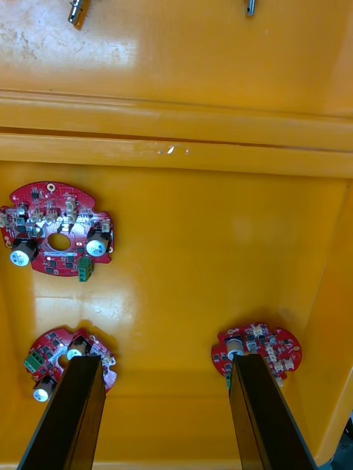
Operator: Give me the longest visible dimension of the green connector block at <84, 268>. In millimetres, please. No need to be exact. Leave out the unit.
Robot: 20
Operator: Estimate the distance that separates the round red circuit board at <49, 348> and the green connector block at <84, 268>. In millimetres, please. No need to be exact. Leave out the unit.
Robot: 111
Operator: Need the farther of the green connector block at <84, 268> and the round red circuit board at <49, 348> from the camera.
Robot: round red circuit board
